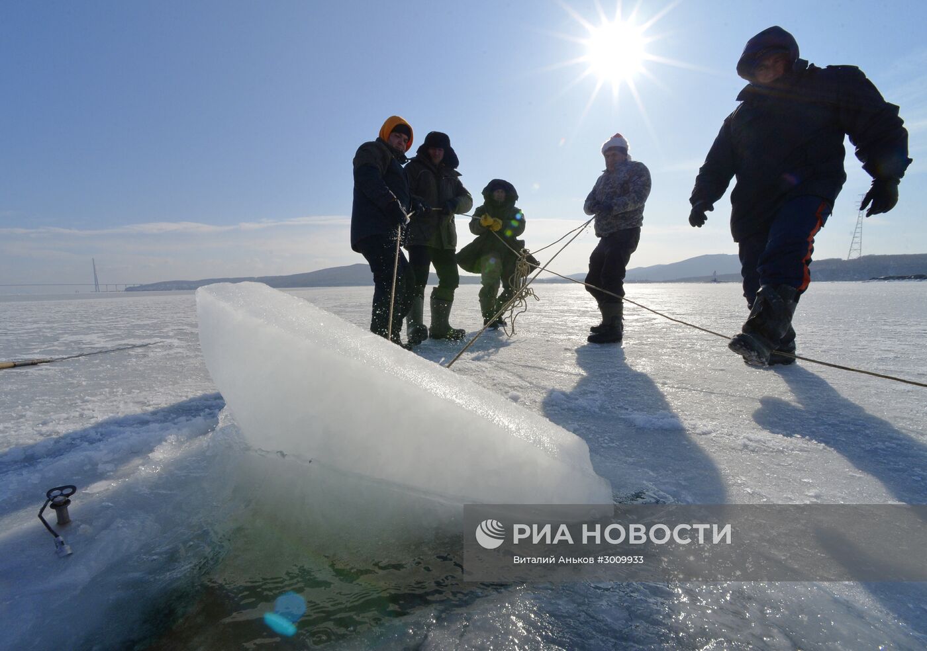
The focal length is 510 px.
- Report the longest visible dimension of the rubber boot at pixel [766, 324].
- 1.4 ft
